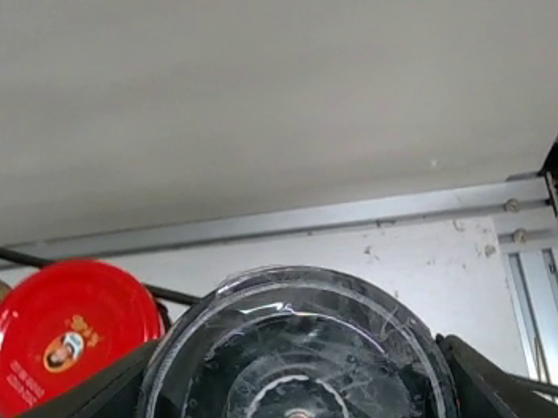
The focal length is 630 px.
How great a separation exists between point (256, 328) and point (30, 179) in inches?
16.09

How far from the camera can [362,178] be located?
53.0 cm

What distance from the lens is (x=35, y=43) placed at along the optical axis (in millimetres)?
369

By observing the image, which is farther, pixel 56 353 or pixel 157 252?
pixel 157 252

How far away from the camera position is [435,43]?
39.9cm

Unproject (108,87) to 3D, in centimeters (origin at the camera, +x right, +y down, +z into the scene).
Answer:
(-10.5, -7.4, 40.6)

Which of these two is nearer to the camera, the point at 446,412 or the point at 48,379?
the point at 446,412

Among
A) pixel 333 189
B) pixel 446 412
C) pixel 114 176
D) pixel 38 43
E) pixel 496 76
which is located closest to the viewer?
pixel 446 412

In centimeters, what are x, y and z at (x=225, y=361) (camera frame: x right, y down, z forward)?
(-1.0, 2.9, 11.8)

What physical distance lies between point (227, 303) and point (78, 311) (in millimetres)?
110

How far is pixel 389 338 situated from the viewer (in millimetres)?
122

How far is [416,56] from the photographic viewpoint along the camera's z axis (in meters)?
0.407

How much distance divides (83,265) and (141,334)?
0.113ft

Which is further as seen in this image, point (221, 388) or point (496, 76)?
point (496, 76)

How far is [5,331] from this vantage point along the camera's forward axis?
0.705ft

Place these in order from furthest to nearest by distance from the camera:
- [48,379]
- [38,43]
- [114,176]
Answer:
[114,176]
[38,43]
[48,379]

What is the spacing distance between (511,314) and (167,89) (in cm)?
31.5

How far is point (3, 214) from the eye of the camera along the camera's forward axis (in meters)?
0.524

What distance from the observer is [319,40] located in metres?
0.387

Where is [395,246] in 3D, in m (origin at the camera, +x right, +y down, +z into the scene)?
(0.099, 0.032, 0.527)

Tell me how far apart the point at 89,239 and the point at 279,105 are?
228mm

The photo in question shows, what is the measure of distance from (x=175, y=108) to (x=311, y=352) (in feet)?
1.089

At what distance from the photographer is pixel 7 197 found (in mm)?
502
